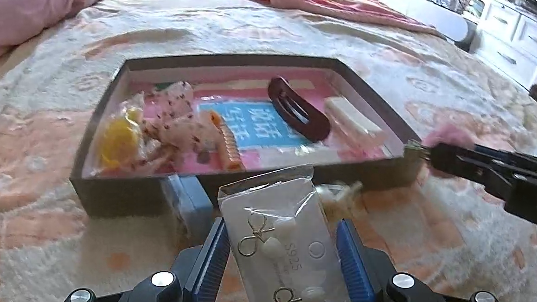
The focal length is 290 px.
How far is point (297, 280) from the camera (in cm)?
10.6
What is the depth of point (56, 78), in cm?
34.0
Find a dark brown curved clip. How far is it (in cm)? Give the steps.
Pixel: (298, 113)
Edges: (286, 123), (306, 100)
Size in pixels = sqrt((306 - 286)^2 + (123 - 100)^2) = 30 px
Real size ≈ 3.2 cm
Depth = focal length * real size / size in pixels = 290 * 3.2 / 30 = 30.9 cm
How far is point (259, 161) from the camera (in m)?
0.255
